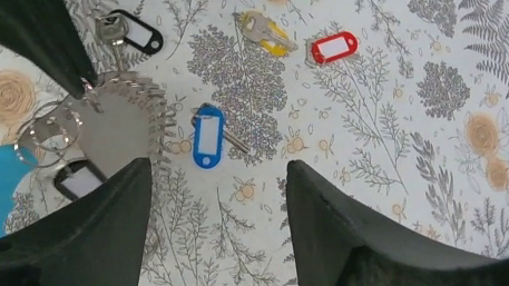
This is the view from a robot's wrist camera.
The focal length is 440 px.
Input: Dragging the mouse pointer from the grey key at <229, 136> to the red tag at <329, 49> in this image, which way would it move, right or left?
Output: Right.
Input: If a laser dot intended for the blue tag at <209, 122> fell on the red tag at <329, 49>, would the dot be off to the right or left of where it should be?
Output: Right.
